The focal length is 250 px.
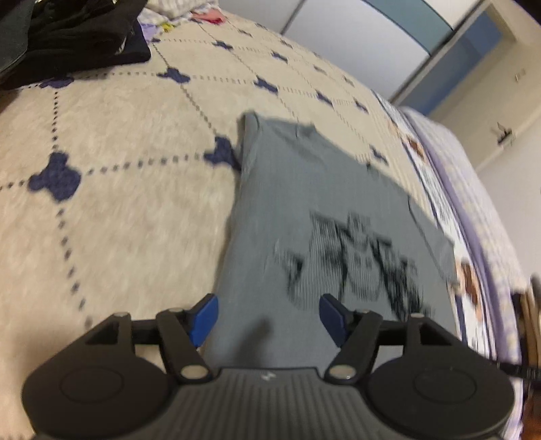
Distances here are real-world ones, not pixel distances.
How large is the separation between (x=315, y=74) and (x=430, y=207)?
54.2 centimetres

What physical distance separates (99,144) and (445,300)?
56.6 cm

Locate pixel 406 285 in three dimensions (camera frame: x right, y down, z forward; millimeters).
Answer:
(202, 69, 325)

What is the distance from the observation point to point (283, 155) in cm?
33.1

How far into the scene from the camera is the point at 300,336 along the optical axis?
8.21 inches

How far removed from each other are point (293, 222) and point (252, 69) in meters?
0.43

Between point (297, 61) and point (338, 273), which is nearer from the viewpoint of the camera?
point (338, 273)

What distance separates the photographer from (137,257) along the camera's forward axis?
0.18 meters

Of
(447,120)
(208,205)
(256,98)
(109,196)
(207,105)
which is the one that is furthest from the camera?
(447,120)

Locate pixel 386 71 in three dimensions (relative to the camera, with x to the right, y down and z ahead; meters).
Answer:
(0.783, -1.109, 1.272)

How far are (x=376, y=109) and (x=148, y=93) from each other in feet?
2.72

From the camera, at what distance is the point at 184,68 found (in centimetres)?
37.4

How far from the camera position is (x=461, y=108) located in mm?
1645

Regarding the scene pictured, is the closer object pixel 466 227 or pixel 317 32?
pixel 466 227

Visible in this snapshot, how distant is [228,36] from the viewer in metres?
0.58

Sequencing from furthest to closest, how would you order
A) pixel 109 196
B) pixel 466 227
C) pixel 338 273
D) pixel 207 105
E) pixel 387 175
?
pixel 466 227 > pixel 387 175 > pixel 207 105 > pixel 338 273 > pixel 109 196

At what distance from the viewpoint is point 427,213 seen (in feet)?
1.70

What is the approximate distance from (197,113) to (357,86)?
91.0 centimetres

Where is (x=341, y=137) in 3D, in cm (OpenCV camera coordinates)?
(15.6, -21.5, 49.5)

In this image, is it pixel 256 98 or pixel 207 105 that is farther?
pixel 256 98

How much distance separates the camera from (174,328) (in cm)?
8.7

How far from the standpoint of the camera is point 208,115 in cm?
31.9

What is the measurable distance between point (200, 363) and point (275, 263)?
0.17 m
